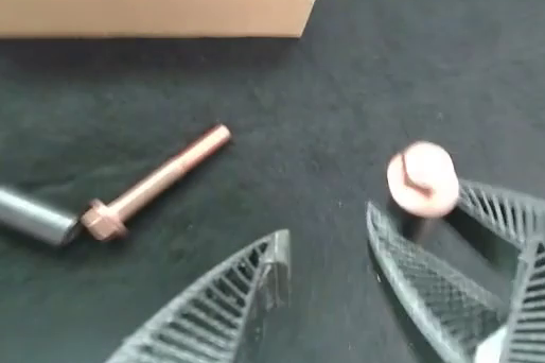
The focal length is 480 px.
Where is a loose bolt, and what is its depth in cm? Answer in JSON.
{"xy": [158, 184], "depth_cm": 20.2}
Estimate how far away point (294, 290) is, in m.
0.213
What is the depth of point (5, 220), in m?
0.188
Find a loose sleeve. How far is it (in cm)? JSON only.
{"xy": [37, 214], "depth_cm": 18.8}
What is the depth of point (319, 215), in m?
0.219
